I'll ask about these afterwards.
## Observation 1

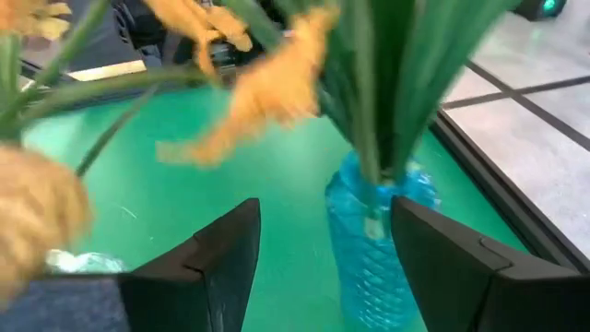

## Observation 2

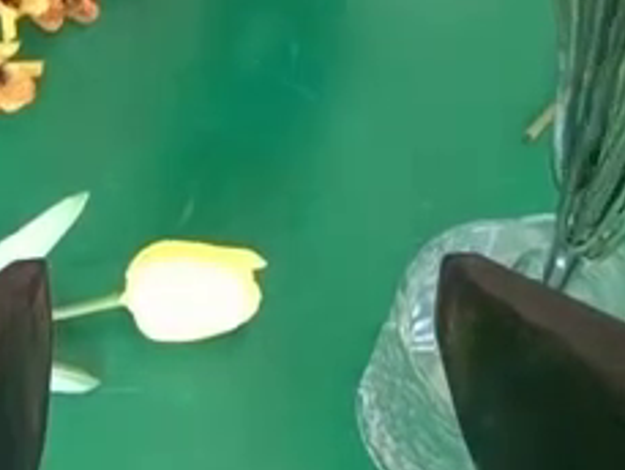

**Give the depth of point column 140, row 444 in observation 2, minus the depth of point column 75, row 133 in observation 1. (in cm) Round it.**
-18 centimetres.

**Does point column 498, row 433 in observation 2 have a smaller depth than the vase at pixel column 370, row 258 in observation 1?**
Yes.

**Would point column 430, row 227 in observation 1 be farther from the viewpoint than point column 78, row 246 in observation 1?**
No.

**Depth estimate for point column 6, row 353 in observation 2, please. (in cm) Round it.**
8 centimetres.

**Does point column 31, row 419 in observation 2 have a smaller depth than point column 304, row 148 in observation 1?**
Yes.

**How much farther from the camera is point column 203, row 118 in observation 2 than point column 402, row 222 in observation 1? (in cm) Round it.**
27 centimetres.

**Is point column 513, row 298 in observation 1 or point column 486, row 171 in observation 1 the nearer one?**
Point column 513, row 298 in observation 1.

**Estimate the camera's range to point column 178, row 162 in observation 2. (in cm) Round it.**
35 centimetres.

